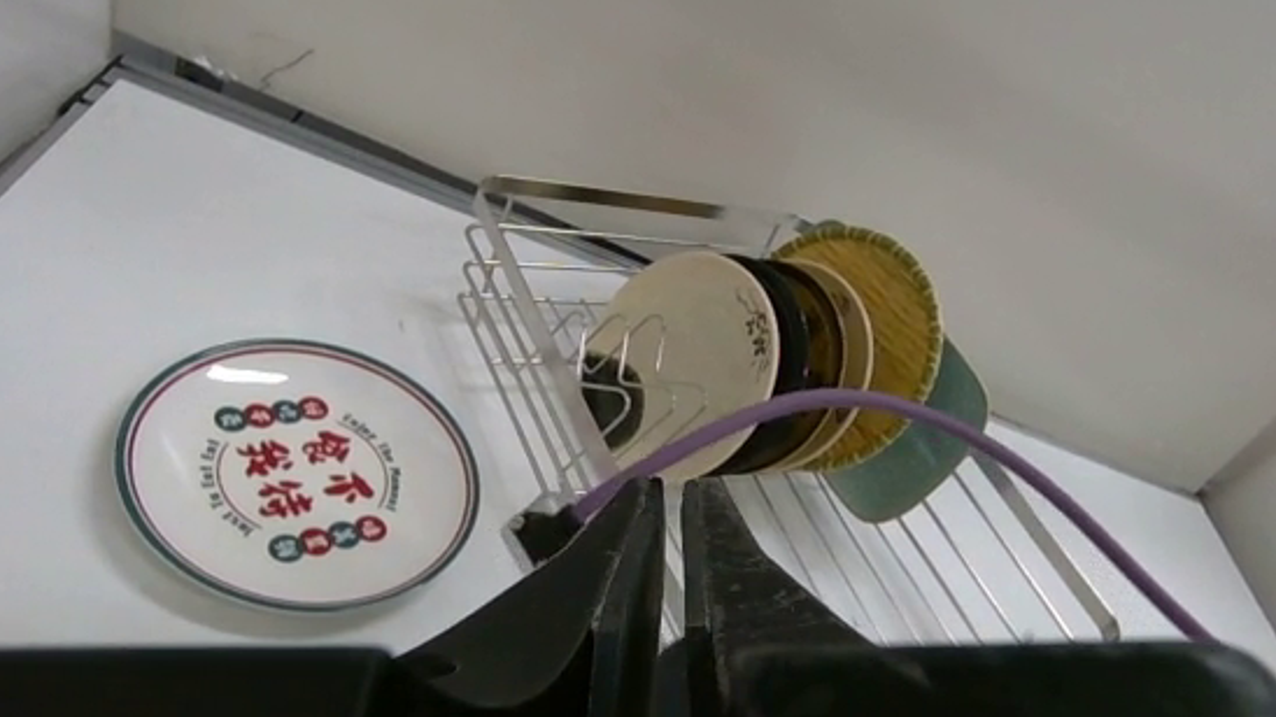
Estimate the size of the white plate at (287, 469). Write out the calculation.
Real span ≈ 17.5 cm
Edge pixels: (117, 474), (476, 474)
Span in pixels = 476 − 117 = 359 px
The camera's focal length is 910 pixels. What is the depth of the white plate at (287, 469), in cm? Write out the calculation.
Depth = focal length × real span / span in pixels = 910 × 17.5 / 359 = 44.4 cm
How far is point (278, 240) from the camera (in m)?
0.594
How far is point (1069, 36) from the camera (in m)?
0.693
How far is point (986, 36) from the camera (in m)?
0.690
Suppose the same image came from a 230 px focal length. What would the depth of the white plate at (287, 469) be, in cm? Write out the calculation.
Depth = focal length × real span / span in pixels = 230 × 17.5 / 359 = 11.2 cm
